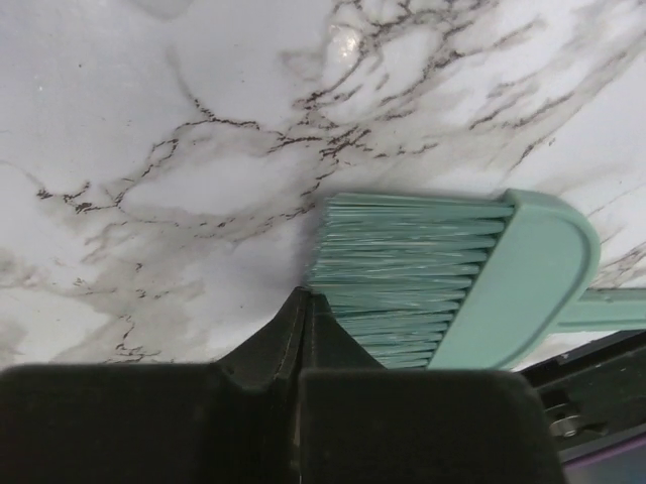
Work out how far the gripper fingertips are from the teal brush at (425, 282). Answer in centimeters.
4.4
